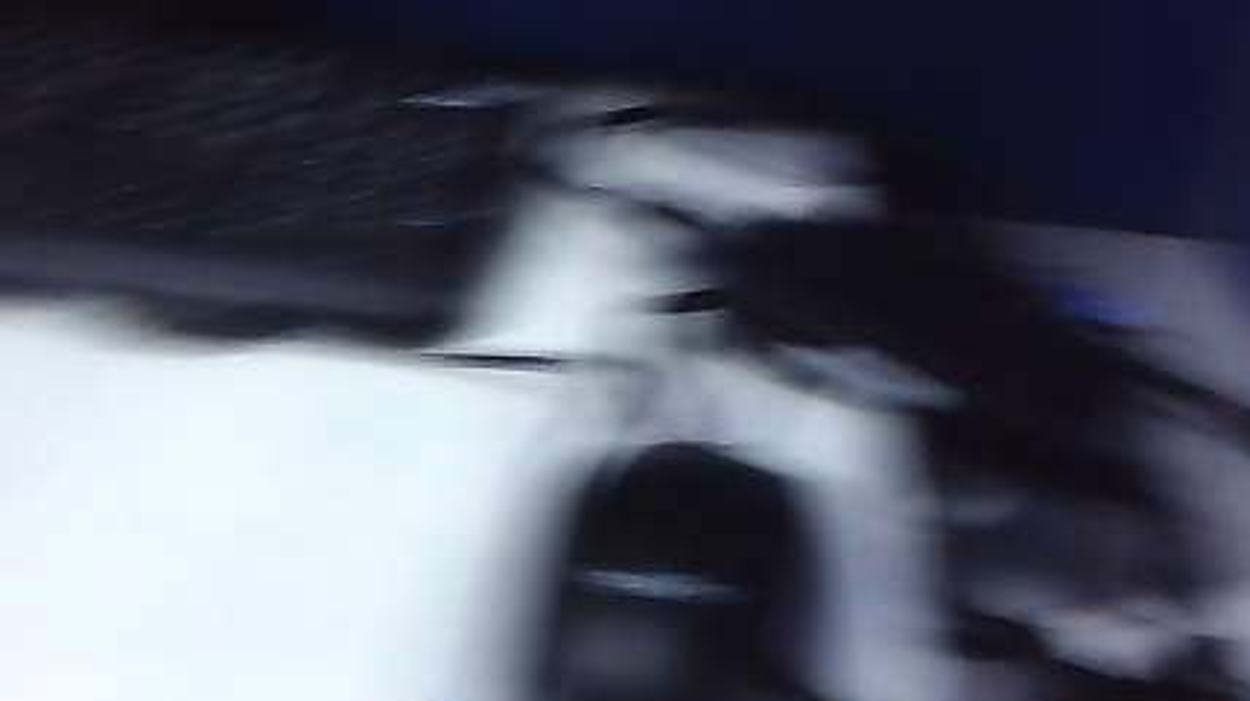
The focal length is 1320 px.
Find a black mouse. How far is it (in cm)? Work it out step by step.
Location: (684, 582)
Edges: (556, 591), (770, 662)
Apparent span = √((770 - 556)² + (662 - 591)²) = 225 px
Physical span ≈ 4.4 cm
Distance from the camera = focal length · physical span / apparent span = 1320 · 4.4 / 225 = 25.8 cm
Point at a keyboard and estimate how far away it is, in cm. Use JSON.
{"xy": [238, 188], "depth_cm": 45.2}
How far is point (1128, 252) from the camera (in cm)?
63.5
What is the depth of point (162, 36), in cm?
54.6
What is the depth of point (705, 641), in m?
0.260
